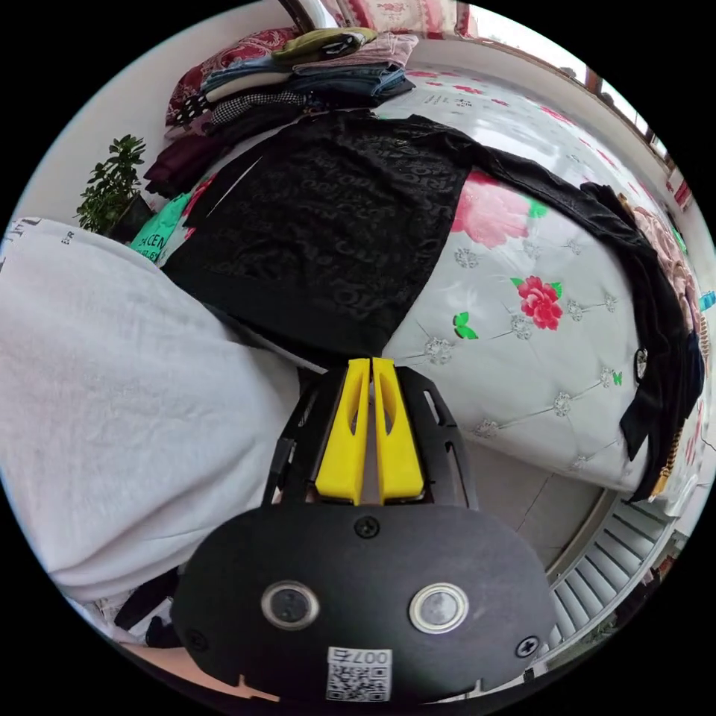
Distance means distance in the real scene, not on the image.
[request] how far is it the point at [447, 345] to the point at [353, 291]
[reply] 15.5 centimetres
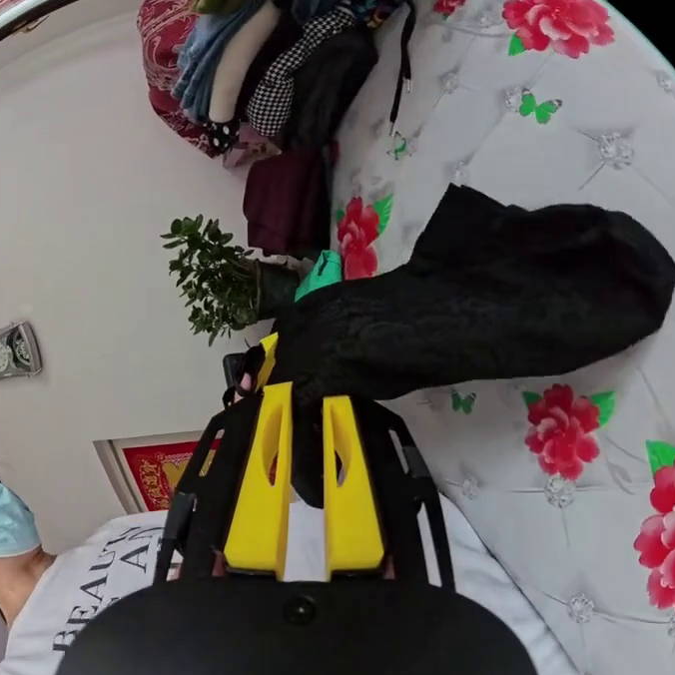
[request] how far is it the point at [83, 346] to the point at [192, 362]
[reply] 69.0 centimetres
